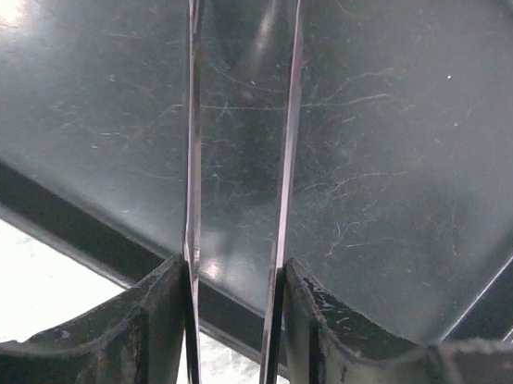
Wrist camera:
[request] to reach the black tray at (x=472, y=154) do the jaws go right?
Options: No | Yes
[reply] Yes
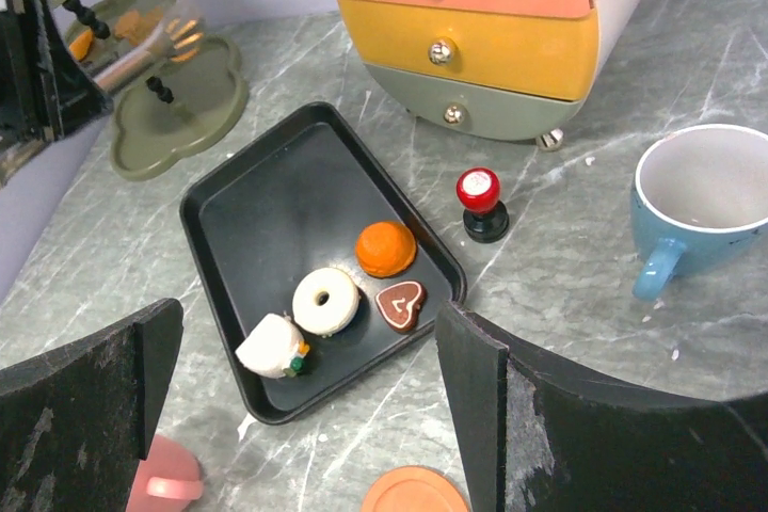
[request] to reach the orange round pastry at (x=387, y=244) do the jaws go right?
Options: Yes | No
[reply] Yes
